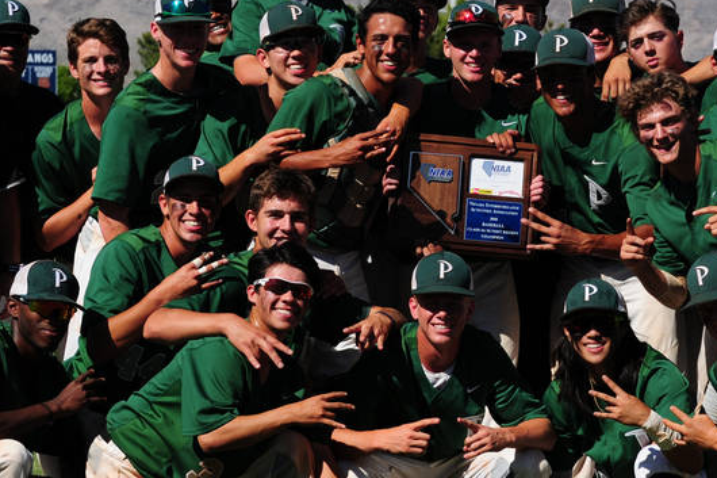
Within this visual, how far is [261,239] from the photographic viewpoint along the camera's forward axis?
6.12m

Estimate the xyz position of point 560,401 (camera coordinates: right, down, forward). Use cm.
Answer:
(89, 72, 633)

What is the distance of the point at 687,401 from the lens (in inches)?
235

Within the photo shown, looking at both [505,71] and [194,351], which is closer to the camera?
[194,351]

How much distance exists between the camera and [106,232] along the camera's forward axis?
6.72 meters

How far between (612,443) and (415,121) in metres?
1.80

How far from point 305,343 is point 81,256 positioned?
5.15ft

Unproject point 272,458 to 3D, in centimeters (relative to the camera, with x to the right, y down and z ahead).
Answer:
(-35, 90, 596)

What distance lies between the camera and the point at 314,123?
6494 millimetres

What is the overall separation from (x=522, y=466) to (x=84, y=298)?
2.04 metres

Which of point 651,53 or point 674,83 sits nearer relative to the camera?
point 674,83

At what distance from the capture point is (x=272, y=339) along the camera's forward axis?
5.77 meters

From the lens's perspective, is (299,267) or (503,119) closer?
(299,267)

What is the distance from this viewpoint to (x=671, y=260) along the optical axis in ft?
21.0

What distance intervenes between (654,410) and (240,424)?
66.4 inches

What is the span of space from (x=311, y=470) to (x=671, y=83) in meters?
2.25

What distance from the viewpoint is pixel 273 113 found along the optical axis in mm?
6962

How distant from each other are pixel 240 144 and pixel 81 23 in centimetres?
120

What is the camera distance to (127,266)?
6.16m

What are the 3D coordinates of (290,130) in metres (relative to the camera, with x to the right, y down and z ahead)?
(-0.30, -0.47, 6.27)

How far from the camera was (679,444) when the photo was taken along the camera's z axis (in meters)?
5.83
